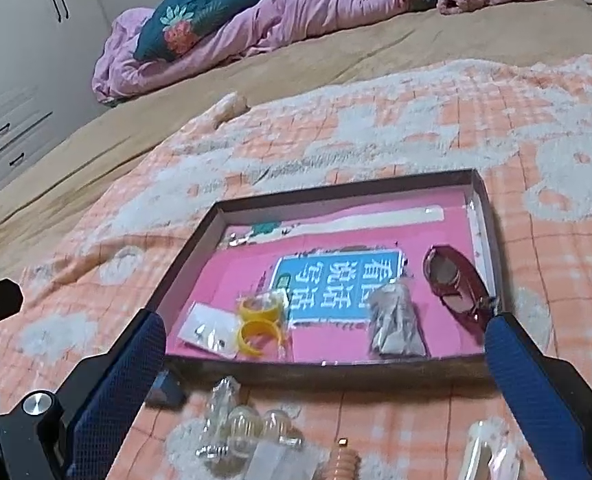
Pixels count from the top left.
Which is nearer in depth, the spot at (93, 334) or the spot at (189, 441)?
spot at (189, 441)
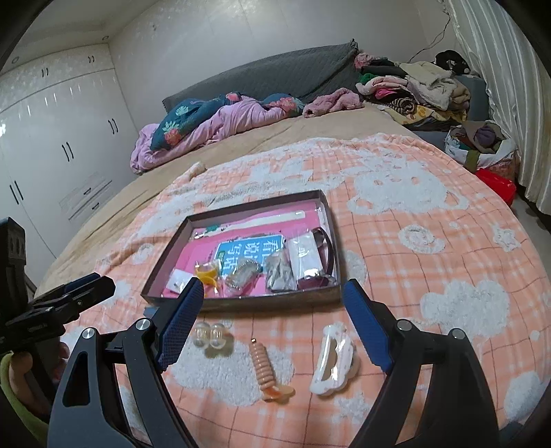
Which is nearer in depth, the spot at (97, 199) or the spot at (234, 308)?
spot at (234, 308)
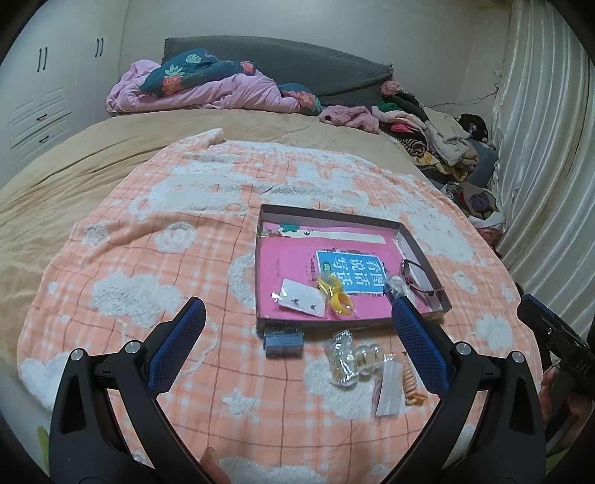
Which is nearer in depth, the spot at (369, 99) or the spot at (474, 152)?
spot at (474, 152)
